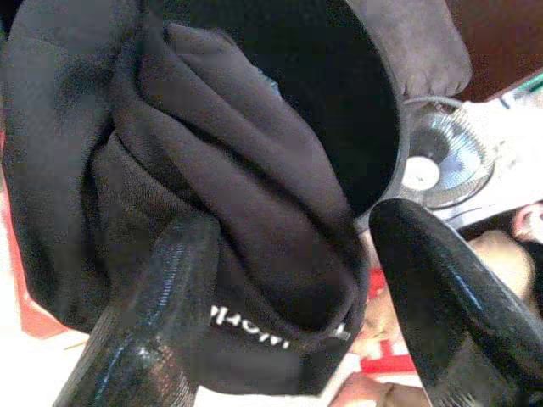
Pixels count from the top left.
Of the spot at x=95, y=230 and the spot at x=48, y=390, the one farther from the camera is the spot at x=48, y=390.
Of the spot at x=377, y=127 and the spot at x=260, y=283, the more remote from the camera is the spot at x=377, y=127.
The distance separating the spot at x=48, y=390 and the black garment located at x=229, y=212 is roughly 77.7 cm.
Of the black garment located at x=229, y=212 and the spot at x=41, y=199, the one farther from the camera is the spot at x=41, y=199.
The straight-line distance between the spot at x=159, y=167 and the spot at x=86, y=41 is 7.6 cm.
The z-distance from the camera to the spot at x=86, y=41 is 14.3 cm.
